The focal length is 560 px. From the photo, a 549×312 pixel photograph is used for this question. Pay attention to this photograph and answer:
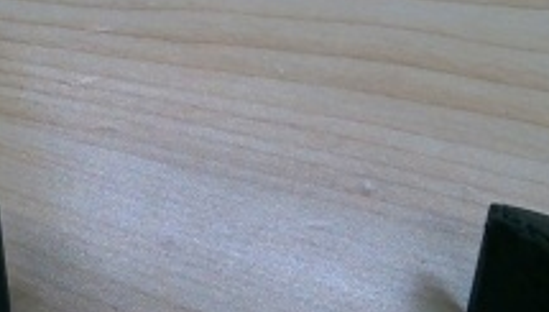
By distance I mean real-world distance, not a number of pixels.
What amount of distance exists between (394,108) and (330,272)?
0.042 metres

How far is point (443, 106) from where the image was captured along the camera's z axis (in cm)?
13.0

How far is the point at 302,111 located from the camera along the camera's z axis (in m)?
0.124

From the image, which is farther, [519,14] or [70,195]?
[519,14]

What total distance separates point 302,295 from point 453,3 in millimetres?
86

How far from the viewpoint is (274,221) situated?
109 mm

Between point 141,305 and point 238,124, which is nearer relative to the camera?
point 141,305

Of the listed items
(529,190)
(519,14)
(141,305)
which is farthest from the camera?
(519,14)

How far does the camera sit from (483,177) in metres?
0.121

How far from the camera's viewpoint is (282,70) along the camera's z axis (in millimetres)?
130

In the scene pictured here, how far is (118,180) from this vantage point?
10.9 cm

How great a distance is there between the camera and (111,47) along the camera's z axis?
0.128 m

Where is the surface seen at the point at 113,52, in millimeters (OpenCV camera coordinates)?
(-37, -24, 127)

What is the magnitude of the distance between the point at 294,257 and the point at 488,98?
60mm

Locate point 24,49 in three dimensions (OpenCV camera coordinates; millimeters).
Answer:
(-58, -25, 124)

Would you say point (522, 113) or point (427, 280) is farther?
point (522, 113)

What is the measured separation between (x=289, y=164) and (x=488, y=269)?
0.044 metres

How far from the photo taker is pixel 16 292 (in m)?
0.094

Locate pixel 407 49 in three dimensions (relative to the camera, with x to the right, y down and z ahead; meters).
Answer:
(0.030, -0.024, 0.138)

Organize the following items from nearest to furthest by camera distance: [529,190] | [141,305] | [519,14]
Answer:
[141,305] → [529,190] → [519,14]

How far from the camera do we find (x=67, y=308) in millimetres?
94

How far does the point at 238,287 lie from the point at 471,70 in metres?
0.075
